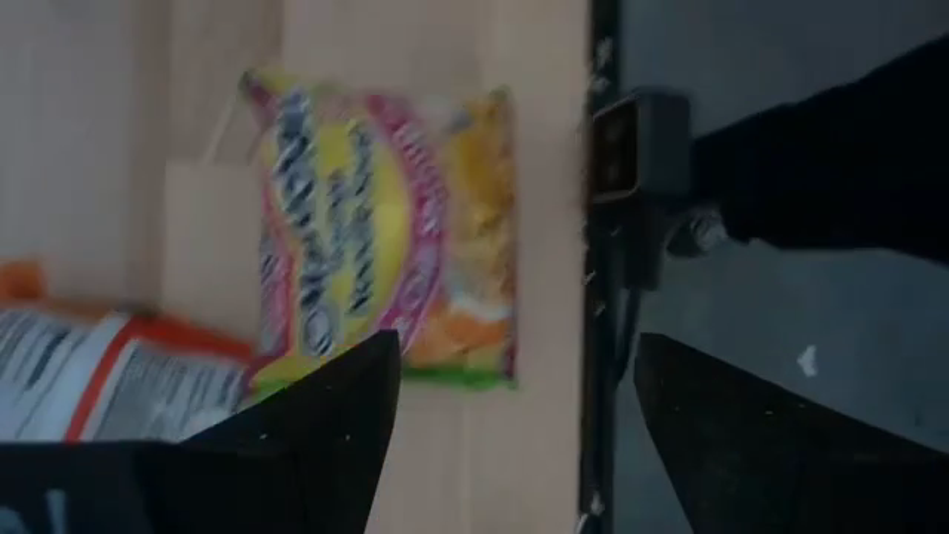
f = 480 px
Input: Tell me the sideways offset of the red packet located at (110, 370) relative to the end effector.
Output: Best guess: 0.142 m left.
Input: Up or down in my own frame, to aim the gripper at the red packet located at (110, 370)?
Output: Move the gripper down.
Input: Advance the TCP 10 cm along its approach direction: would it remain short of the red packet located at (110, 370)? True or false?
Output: false
